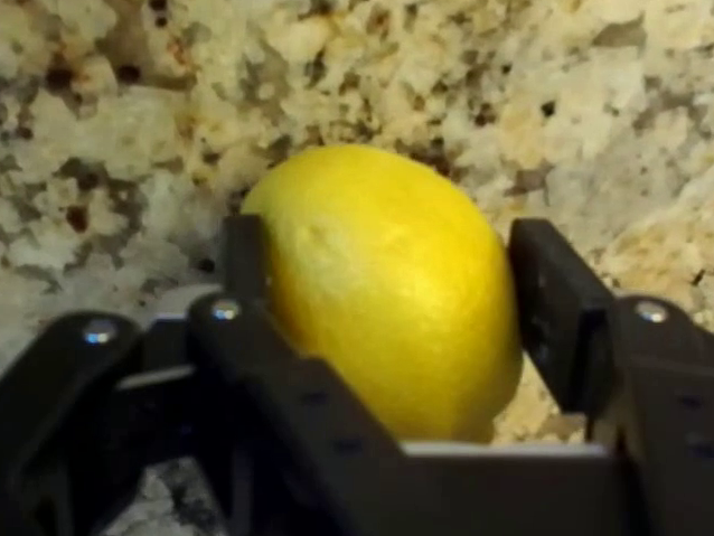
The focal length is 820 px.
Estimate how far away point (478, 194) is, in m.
0.207
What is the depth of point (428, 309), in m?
0.147
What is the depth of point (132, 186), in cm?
19.4
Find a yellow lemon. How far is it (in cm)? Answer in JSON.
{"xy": [404, 320], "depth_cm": 14.7}
